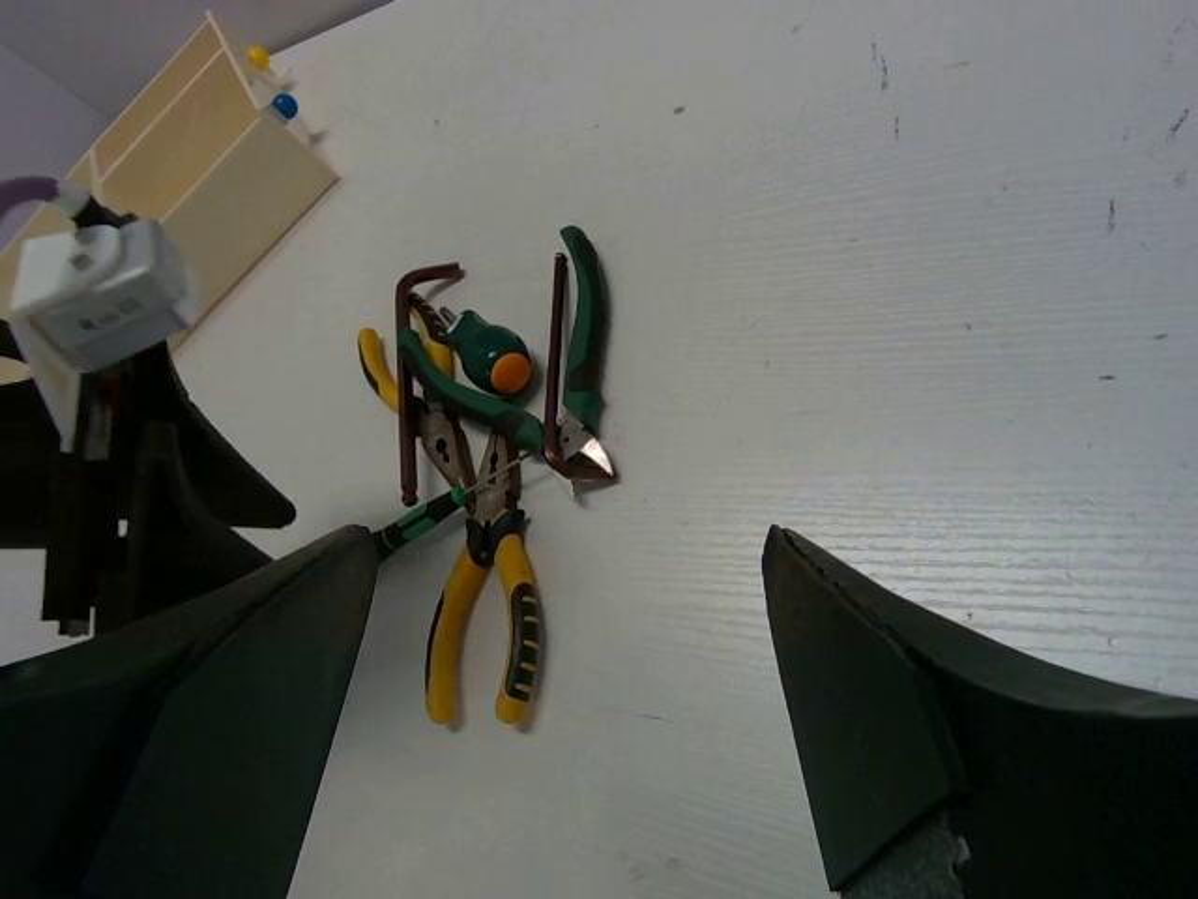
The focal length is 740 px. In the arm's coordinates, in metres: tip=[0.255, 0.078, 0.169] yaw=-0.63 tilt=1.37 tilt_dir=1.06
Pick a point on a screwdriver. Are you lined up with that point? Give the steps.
Screwdriver: at (431, 514)
Spot straight below the gripper: (787, 668)
Offset right in the picture ~ -0.166 m
Offset up in the picture ~ 0.085 m
Picture right, in the arm's axes = (cos(yaw), sin(yaw)) = (cos(-0.63), sin(-0.63)) = (0.808, -0.589)
Picture up, in the arm's axes = (-sin(yaw), cos(yaw)) = (0.589, 0.808)
Move = offset right * picture right + offset up * picture up = -0.166 * (0.808, -0.589) + 0.085 * (0.589, 0.808) = (-0.084, 0.166) m
Goal = tip + move = (0.255, 0.078) + (-0.084, 0.166) = (0.171, 0.244) m
Length of the move = sqrt((-0.084)**2 + 0.166**2) = 0.186 m
Lined up (within 0.02 m)? 0.186 >= 0.02, so no
